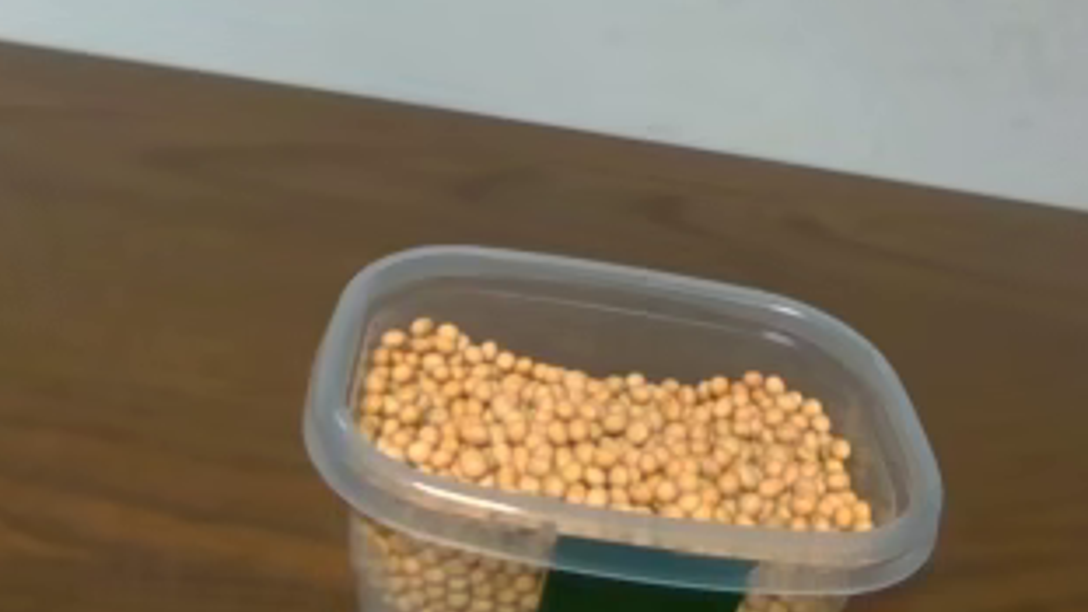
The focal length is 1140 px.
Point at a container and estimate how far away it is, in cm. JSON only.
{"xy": [460, 547], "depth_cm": 25.3}
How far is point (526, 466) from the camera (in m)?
0.288
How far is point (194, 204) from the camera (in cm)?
48.7
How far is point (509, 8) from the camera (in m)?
0.592
